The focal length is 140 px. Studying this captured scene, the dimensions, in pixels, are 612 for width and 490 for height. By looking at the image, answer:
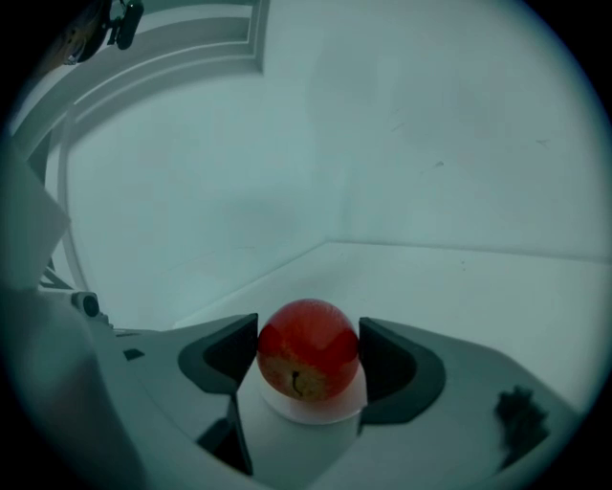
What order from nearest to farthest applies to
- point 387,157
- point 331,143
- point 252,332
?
point 252,332
point 387,157
point 331,143

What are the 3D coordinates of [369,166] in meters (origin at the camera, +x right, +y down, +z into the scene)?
(0.144, -0.183, 0.292)

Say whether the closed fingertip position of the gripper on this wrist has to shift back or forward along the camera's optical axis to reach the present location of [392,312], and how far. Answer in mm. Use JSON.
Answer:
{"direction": "forward", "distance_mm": 80}

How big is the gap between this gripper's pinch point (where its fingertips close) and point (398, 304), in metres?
0.176

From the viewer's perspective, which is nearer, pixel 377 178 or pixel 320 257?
pixel 377 178

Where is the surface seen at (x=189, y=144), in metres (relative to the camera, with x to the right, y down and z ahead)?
(-0.366, -0.317, 0.319)

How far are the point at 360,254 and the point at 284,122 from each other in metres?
0.528

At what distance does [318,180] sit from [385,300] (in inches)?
15.97

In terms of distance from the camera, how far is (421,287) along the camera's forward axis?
0.650 ft

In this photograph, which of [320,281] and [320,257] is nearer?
[320,281]

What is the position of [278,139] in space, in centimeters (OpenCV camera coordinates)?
(-10.0, -37.8, 44.0)

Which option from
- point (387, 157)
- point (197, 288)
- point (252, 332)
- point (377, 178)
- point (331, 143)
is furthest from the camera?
point (197, 288)

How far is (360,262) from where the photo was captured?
0.343 m

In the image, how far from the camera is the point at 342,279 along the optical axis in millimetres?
312

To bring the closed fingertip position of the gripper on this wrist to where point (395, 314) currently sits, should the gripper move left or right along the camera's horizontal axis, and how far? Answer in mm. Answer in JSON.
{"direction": "right", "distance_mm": 137}

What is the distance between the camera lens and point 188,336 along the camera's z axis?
4.5cm

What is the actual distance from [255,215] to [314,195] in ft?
0.737

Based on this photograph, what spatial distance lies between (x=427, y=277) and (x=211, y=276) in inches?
22.04

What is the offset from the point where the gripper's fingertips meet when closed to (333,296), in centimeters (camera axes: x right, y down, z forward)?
(5.9, 4.7, 16.7)

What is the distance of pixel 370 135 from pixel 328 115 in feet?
0.434

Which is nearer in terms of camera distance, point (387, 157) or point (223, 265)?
point (387, 157)

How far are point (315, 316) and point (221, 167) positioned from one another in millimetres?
495

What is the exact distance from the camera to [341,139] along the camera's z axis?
30.6cm

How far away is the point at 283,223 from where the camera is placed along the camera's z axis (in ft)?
1.655

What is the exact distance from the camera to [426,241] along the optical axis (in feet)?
0.889

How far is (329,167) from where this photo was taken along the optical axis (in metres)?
0.392

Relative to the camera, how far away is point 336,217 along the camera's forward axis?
1.577ft
